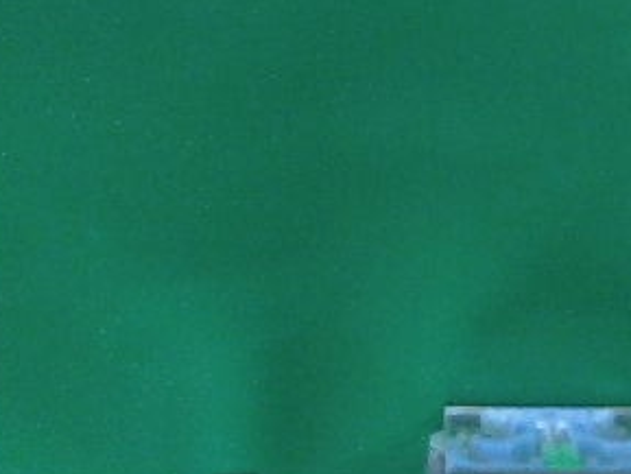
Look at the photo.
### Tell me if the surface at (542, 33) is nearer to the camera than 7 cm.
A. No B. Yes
A.

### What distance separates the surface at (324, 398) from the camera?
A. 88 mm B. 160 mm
B.

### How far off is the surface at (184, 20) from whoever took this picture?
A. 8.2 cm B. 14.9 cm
B.

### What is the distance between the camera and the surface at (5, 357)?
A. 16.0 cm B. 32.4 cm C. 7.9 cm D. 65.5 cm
A.

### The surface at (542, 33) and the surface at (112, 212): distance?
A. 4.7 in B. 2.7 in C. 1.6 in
B.

